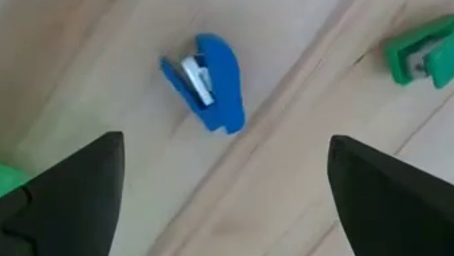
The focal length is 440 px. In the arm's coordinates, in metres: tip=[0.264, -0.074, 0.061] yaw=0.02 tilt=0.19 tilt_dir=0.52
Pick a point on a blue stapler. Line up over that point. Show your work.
Blue stapler: pixel (205, 79)
Spot straight below the gripper: (188, 84)
Error right in the picture: about 0.006 m
Error up in the picture: about 0.002 m
Picture right, in the arm's axes = (cos(yaw), sin(yaw)) = (cos(0.02), sin(0.02)) = (1.000, 0.020)
Picture up, in the arm's axes = (-sin(yaw), cos(yaw)) = (-0.020, 1.000)
Move = error right * picture right + error up * picture up = 0.006 * (1.000, 0.020) + 0.002 * (-0.020, 1.000) = (0.006, 0.002) m
Target = tip + move = (0.264, -0.074) + (0.006, 0.002) = (0.270, -0.072) m
Distance to move = sqrt(0.006^2 + 0.002^2) = 0.006 m
Lined up before moving (within 0.02 m)? 0.006 < 0.02, so yes
